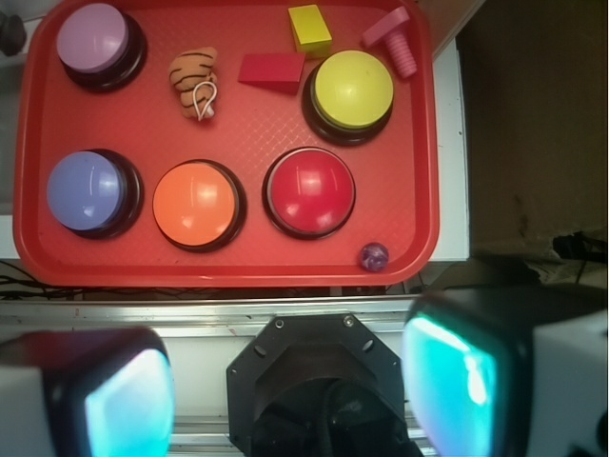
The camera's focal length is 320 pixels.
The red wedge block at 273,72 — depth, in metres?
0.289 metres.
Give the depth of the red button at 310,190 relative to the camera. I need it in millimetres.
264 millimetres.
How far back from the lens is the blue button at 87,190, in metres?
0.253 metres.
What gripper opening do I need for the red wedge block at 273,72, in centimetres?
3.4 centimetres.
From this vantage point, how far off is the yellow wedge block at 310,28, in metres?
0.282 metres.
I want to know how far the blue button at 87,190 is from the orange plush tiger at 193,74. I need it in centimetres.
13.5 centimetres.
